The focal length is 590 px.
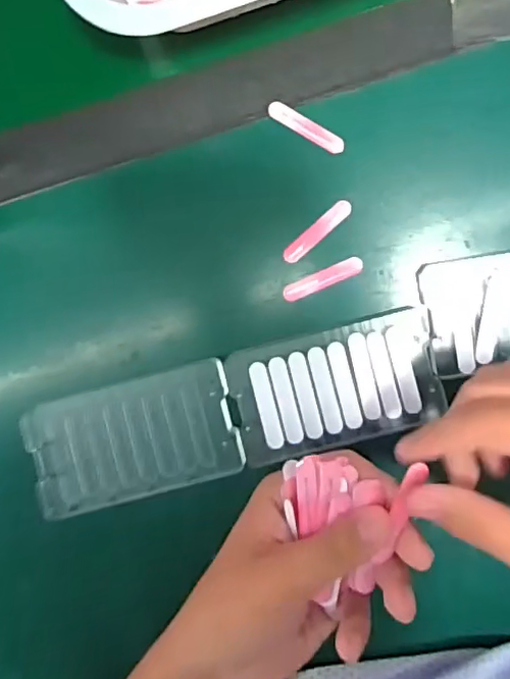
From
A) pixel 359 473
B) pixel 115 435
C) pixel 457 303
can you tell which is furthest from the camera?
pixel 115 435

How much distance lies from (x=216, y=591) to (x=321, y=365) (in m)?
0.126

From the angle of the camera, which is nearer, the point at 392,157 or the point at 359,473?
the point at 359,473

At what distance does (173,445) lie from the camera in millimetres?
369

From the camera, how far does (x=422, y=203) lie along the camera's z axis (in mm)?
344

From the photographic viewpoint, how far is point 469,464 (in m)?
0.288

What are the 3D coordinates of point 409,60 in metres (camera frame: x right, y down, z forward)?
(0.095, -0.171, 0.330)

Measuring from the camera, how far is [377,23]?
1.078ft

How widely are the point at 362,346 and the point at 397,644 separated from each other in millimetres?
176

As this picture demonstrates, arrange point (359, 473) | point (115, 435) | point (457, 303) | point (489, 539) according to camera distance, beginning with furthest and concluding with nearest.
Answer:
point (115, 435) → point (457, 303) → point (359, 473) → point (489, 539)

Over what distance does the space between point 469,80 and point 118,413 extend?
0.293 meters

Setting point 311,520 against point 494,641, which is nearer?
point 311,520

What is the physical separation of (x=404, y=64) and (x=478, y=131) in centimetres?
6.2

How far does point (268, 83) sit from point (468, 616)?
0.347 metres

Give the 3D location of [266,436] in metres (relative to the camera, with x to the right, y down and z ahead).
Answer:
(0.009, 0.055, 0.360)

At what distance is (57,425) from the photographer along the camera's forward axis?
380mm

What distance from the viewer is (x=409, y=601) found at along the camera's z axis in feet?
0.906

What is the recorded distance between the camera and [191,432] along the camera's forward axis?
36.5 centimetres

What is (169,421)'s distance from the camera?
36.7cm

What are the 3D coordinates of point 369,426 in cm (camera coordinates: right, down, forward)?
(6.9, 5.0, 35.2)

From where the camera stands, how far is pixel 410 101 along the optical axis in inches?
13.04
